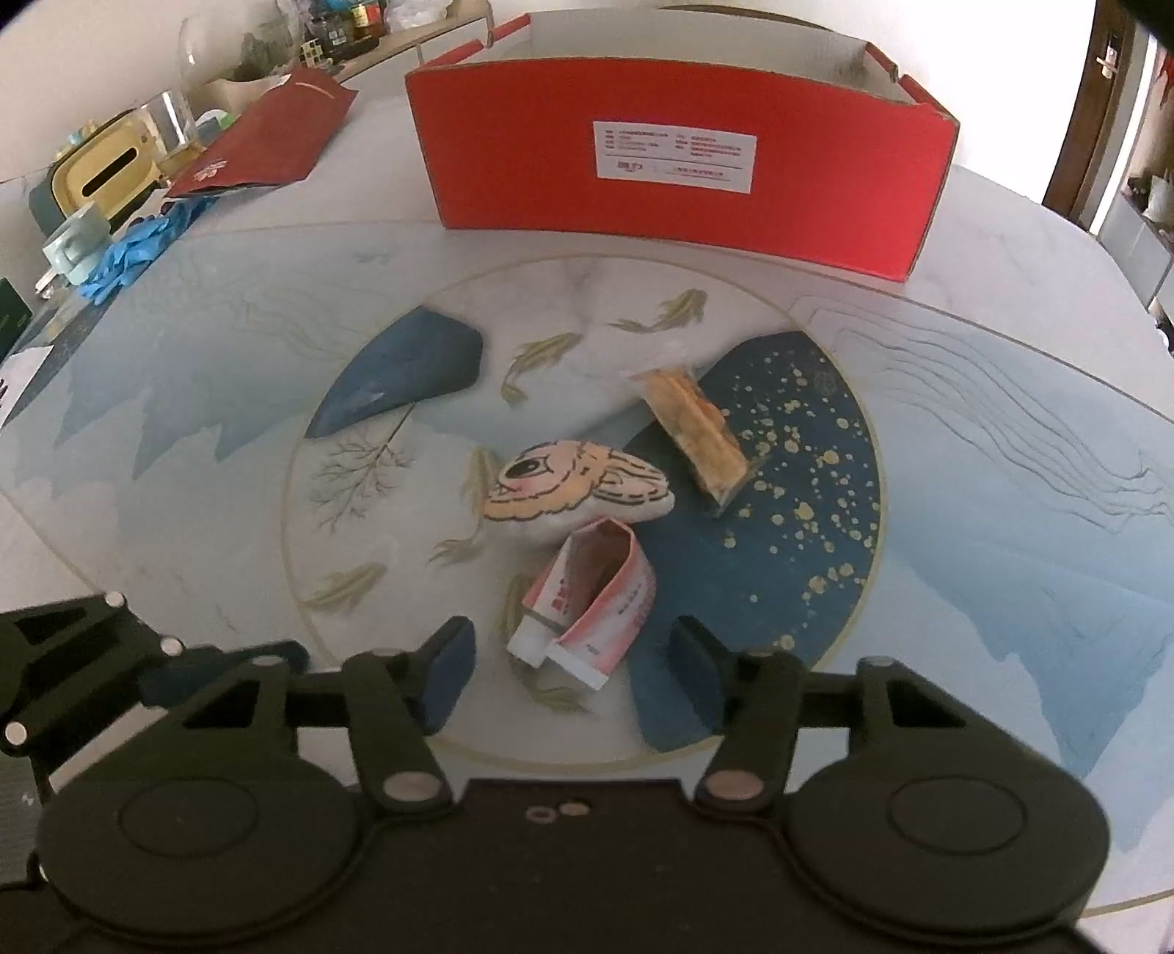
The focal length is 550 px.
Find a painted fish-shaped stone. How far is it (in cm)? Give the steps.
Location: (574, 489)
Edge pixels: (482, 505), (659, 469)
Span in pixels = √((659 - 482)² + (505 - 469)²) = 181 px
Actual span ≈ 5.4 cm
Distance from the camera = focal length · actual span / span in pixels = 550 · 5.4 / 181 = 16.4 cm
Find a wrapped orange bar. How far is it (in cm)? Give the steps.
Location: (695, 434)
Edge pixels: (675, 446), (724, 414)
Span in pixels = √((724 - 675)² + (446 - 414)²) = 59 px
Actual span ≈ 2.1 cm
Distance from the camera = focal length · actual span / span in pixels = 550 · 2.1 / 59 = 19.6 cm
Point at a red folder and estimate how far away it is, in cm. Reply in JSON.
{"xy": [265, 139], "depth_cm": 38.8}
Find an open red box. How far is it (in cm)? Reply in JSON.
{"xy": [678, 169], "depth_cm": 23.0}
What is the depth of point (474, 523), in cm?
19.1
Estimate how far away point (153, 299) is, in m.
0.320
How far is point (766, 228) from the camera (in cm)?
24.6
